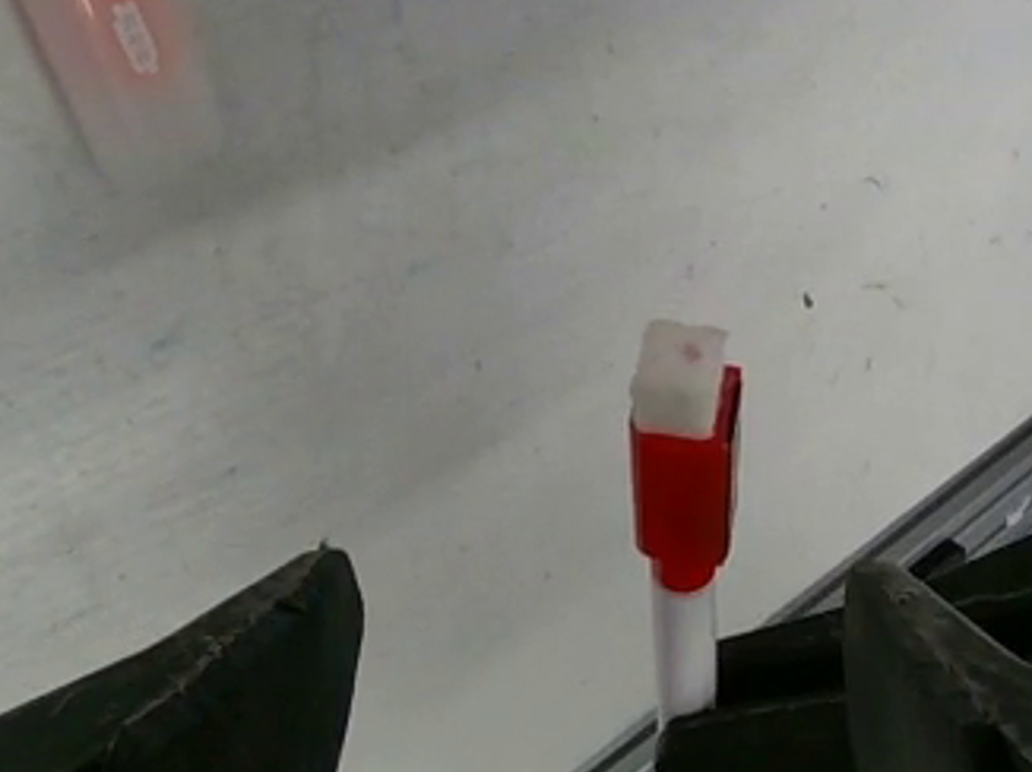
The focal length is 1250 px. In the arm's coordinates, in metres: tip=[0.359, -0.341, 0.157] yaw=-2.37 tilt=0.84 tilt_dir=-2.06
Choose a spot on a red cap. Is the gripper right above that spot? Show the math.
Red cap: at (682, 479)
Going straight down, the gripper lands at: (57, 218)
Gap right in the picture ≈ 0.011 m
Gap up in the picture ≈ 0.011 m, after correcting for the viewing angle (in raw pixels, the point is below the landing spot)
Picture right, in the arm's axes = (cos(yaw), sin(yaw)) = (cos(-2.37), sin(-2.37)) = (-0.717, -0.697)
Picture up, in the arm's axes = (-sin(yaw), cos(yaw)) = (0.697, -0.717)
Move = gap right × picture right + gap up × picture up = 0.011 × (-0.717, -0.697) + 0.011 × (0.697, -0.717) = (0.000, -0.016) m
Target = tip + move = (0.359, -0.341) + (0.000, -0.016) = (0.359, -0.357) m
Distance to move = √(0.000² + (-0.016)²) = 0.016 m
Lined up (within 0.02 m)? 0.016 < 0.02, so yes
